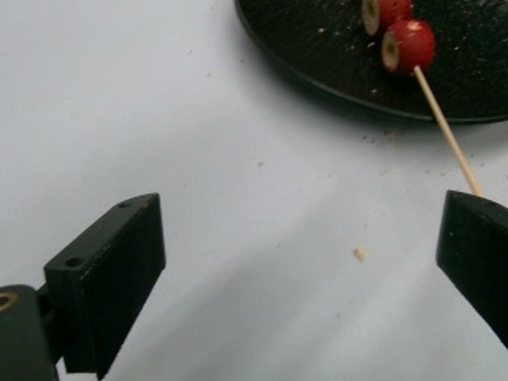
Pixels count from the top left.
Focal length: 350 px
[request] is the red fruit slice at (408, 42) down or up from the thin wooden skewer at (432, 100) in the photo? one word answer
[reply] up
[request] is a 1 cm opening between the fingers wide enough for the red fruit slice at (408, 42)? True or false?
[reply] false
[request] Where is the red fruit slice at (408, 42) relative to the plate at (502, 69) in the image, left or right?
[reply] left
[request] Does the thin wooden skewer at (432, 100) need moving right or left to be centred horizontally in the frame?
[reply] left
